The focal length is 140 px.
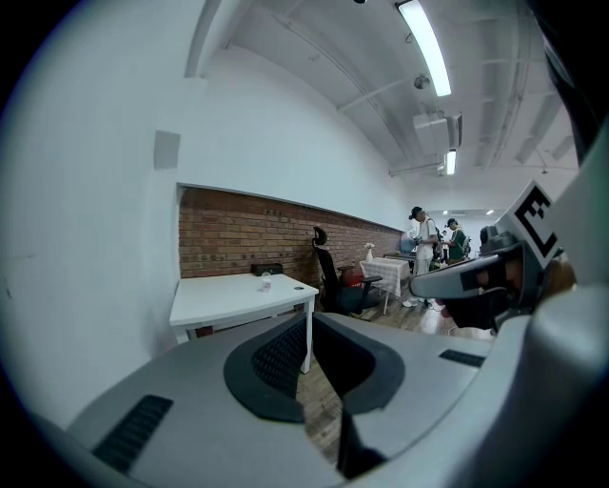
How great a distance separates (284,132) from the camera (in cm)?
118.2

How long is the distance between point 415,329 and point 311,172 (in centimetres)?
225.4

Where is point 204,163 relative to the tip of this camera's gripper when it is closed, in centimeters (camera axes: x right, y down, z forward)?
(-70.8, -60.1, 68.0)

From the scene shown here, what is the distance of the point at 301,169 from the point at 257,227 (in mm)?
726

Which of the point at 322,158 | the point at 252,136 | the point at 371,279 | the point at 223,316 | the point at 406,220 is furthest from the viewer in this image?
the point at 406,220

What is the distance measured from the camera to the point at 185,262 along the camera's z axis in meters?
0.873

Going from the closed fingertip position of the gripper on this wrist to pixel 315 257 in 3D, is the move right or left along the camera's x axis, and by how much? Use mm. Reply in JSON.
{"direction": "right", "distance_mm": 104}

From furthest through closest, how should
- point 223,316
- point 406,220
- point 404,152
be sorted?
point 406,220 > point 404,152 > point 223,316

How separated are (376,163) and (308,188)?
7.071 feet

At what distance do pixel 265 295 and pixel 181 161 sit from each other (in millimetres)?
1025

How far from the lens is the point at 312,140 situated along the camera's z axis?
1.429 metres

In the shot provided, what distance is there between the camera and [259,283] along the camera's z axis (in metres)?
0.969

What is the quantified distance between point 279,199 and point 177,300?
1077 millimetres

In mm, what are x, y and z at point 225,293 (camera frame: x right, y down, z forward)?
(-476, 292, 753)

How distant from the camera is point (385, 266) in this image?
1.837 meters

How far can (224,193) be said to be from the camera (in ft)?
3.408

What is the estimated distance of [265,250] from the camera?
1305mm

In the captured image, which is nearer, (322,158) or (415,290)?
(415,290)

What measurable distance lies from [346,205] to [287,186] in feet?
3.149

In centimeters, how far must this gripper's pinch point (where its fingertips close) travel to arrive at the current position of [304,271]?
154.1

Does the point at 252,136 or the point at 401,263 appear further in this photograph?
the point at 401,263

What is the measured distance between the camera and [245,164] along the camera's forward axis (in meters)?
0.992

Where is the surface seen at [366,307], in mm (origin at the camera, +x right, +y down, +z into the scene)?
(609, 646, 1314)

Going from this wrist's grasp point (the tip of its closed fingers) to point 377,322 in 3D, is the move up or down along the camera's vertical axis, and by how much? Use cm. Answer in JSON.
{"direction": "down", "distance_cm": 99.7}

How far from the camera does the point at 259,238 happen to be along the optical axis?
1268 millimetres

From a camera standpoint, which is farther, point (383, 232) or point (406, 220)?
point (406, 220)

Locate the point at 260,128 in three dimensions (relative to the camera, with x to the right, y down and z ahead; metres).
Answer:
(-0.399, -0.999, 1.021)
